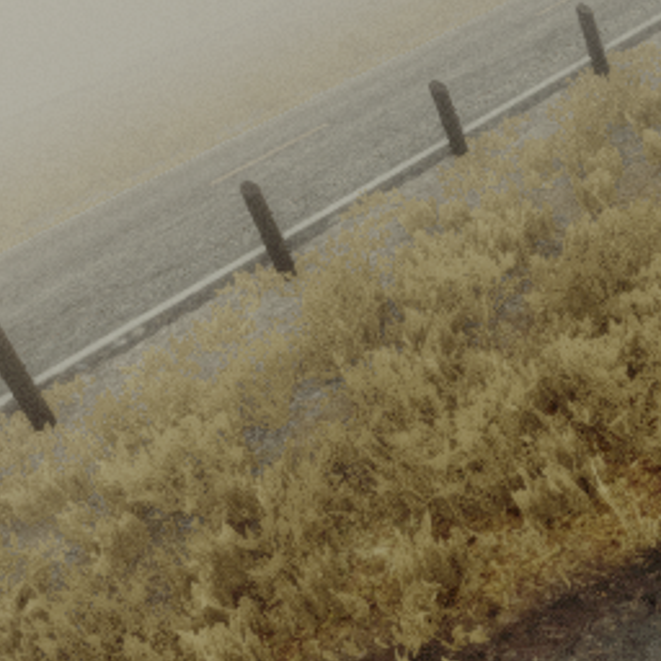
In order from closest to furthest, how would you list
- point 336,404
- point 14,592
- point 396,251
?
point 14,592 < point 336,404 < point 396,251

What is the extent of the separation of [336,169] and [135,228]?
3085 millimetres

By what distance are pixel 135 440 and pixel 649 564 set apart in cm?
351

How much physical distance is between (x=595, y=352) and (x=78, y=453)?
416 cm

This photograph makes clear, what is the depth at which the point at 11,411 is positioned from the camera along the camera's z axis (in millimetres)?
7995

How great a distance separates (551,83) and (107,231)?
22.0 ft

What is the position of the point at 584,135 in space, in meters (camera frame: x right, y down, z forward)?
(2.47, -1.90, 7.60)

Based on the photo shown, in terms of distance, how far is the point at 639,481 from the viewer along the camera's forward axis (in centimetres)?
429

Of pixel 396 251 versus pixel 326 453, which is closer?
pixel 326 453

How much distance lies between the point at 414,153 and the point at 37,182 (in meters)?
12.5

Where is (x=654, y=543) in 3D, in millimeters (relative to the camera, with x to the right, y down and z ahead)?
(1522, 962, 3895)

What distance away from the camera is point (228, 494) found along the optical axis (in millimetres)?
5144

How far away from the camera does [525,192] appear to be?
7909mm

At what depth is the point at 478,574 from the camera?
4.15 meters

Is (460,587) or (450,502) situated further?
(450,502)

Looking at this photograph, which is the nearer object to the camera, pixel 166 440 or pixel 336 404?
pixel 166 440

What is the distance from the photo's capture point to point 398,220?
7.96 meters

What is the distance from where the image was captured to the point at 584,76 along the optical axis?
10426mm

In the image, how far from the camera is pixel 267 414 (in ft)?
19.2

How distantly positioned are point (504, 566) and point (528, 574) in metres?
0.14

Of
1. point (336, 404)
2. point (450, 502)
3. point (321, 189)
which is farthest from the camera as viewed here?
point (321, 189)

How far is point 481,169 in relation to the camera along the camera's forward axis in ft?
29.0

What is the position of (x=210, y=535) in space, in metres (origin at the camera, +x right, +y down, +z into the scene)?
(-0.61, 1.05, 4.72)
